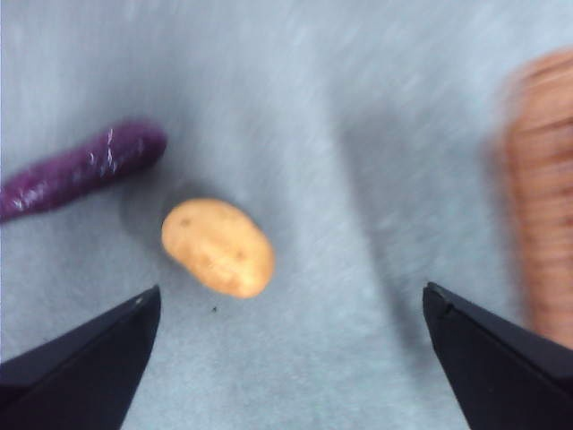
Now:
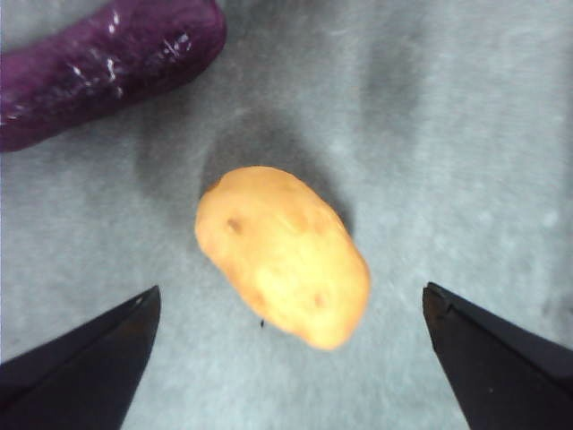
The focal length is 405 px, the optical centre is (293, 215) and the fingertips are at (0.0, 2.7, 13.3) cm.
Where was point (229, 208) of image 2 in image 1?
[181, 215]
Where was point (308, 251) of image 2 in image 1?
[230, 227]
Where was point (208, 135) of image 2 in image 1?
[163, 196]
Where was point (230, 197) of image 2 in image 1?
[181, 211]
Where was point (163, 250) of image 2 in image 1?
[142, 265]
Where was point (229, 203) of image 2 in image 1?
[181, 213]
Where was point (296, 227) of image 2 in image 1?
[221, 216]
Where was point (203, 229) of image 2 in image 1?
[167, 232]
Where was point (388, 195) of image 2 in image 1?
[280, 219]
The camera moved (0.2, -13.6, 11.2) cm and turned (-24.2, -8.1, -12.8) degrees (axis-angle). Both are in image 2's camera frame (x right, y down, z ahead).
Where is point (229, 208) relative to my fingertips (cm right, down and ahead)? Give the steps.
Same point in image 1: (181, 215)
Lens distortion: small
With the camera's turn undone = (181, 215) rotated by (24.2, 8.1, 12.8) degrees = (256, 15)
Shift in y = 15 - 208 = -193 px
Pixels from centre = 15 - 215 = -200 px
Depth = (focal length · move down - pixels from centre · move ahead) / shift = (405 · (-13.6) - (-200) · 11.2) / (-193) = (-5508 - (-2240)) / (-193) = -3268 / (-193) = 16.9 cm
Right of the camera = (x - centre x) · depth / focal length = (229 - 293) · 16.9 / 405 = -2.7 cm
Down from the camera = (y - centre y) · depth / focal length = (208 - 215) · 16.9 / 405 = -0.3 cm
From the fingertips = (right, down, depth) - fingertips = (-2.7, -0.3, 16.9) - (0.0, 2.7, 13.3) = (-2.7, -3.0, 3.6) cm
Between the fingers? no
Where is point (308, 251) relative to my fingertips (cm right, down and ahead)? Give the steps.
Same point in image 1: (230, 227)
Lens distortion: small
With the camera's turn undone = (230, 227) rotated by (24.2, 8.1, 12.8) degrees = (304, 40)
Shift in y = 40 - 251 = -211 px
Pixels from centre = 40 - 215 = -175 px
Depth = (focal length · move down - pixels from centre · move ahead) / shift = (405 · (-13.6) - (-175) · 11.2) / (-211) = (-5508 - (-1960)) / (-211) = -3548 / (-211) = 16.8 cm
Right of the camera = (x - centre x) · depth / focal length = (308 - 293) · 16.8 / 405 = 0.6 cm
Down from the camera = (y - centre y) · depth / focal length = (251 - 215) · 16.8 / 405 = 1.5 cm
From the fingertips = (right, down, depth) - fingertips = (0.6, 1.5, 16.8) - (0.0, 2.7, 13.3) = (0.6, -1.2, 3.5) cm
Between the fingers? no
